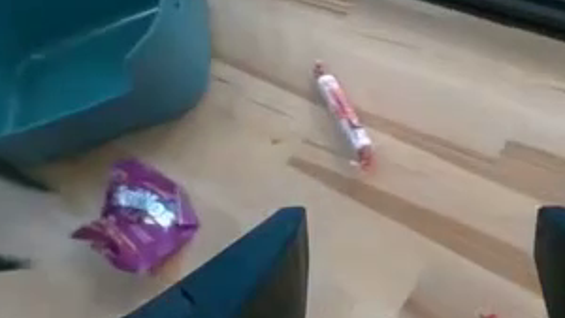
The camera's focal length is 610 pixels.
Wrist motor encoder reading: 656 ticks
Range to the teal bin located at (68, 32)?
That's 52.8 cm.
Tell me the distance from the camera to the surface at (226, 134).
The surface at (226, 134) sits about 41.7 cm away.
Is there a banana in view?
No, there is no banana in view.
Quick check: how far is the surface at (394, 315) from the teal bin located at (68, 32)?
They're about 36.6 cm apart.
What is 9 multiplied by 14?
126
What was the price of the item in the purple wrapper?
Can't tell from the photo
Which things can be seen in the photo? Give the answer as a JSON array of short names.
["teal bin", "purple wrapped packet", "white and red candy roll", "dark gripper fingers", "wooden surface", "dark bar"]
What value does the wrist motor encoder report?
656 ticks
